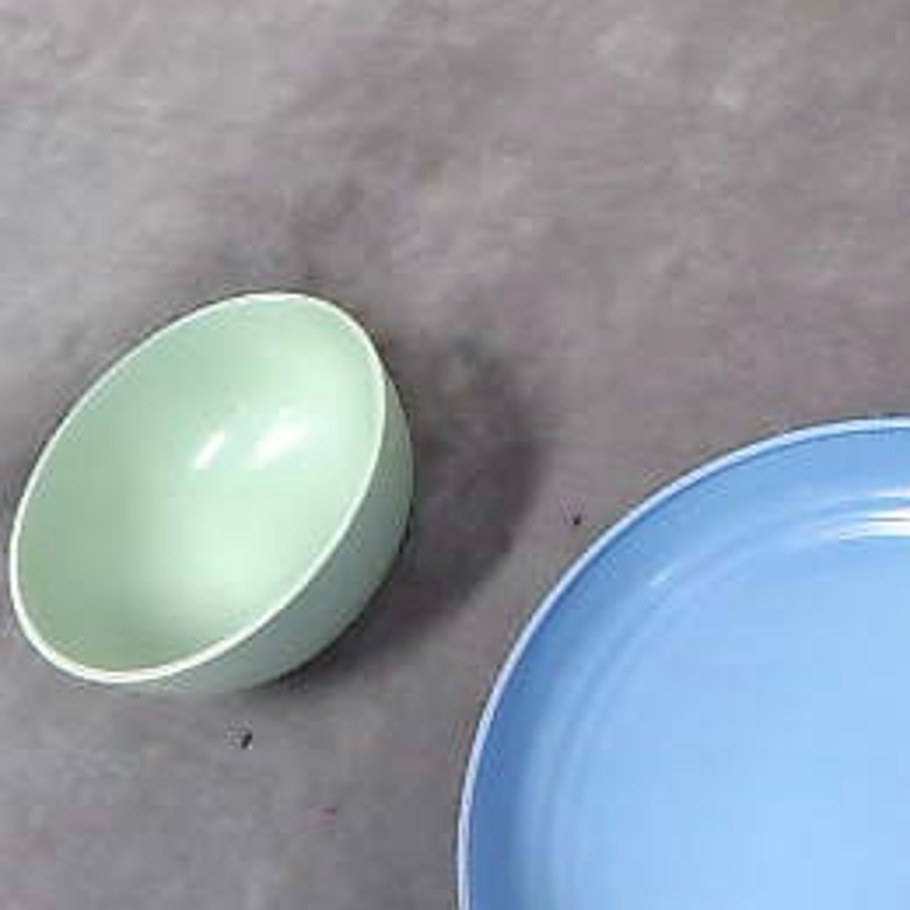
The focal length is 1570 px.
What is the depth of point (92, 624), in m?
0.51
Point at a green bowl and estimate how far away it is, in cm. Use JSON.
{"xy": [211, 509], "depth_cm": 54.5}
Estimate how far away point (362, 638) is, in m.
0.49
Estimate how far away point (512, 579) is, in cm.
47.4
